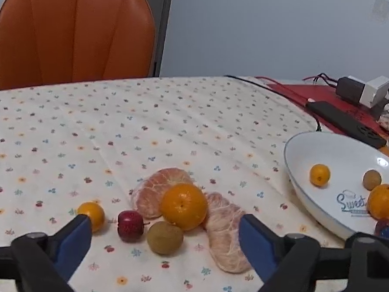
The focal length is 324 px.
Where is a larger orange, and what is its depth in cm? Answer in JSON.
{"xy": [184, 205], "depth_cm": 25.5}
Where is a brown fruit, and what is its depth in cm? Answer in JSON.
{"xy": [165, 237], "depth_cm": 23.4}
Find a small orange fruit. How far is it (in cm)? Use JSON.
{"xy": [320, 175], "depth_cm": 33.3}
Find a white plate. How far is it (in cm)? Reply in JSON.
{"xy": [301, 152], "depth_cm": 36.1}
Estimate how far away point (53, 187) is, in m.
0.290
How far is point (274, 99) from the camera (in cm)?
56.4
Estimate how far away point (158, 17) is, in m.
1.908
